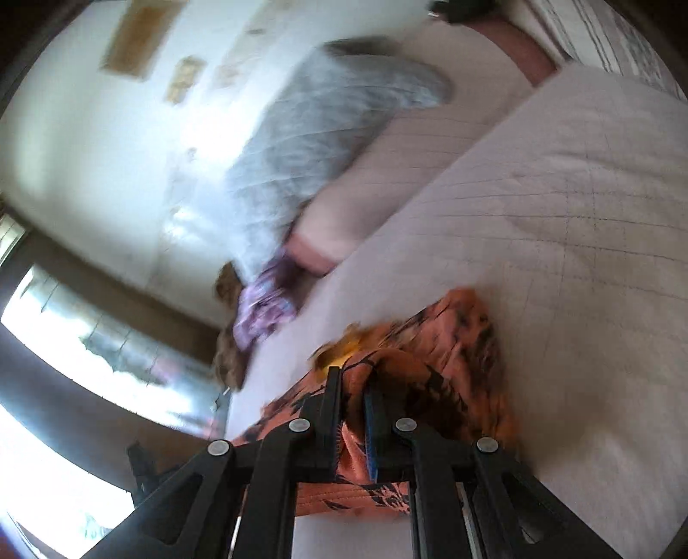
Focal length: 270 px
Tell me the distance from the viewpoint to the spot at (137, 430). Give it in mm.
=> From where the picture was taken, the spot at (137, 430) is about 749mm away.
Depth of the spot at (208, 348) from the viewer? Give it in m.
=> The distance between the lens and the spot at (208, 348) is 1.207m.
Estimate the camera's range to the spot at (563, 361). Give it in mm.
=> Measured from the camera, the spot at (563, 361) is 159mm away.
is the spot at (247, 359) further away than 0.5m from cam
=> yep
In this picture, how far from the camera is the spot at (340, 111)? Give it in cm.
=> Measured from the camera, the spot at (340, 111) is 35.7cm away.
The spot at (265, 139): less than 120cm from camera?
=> yep
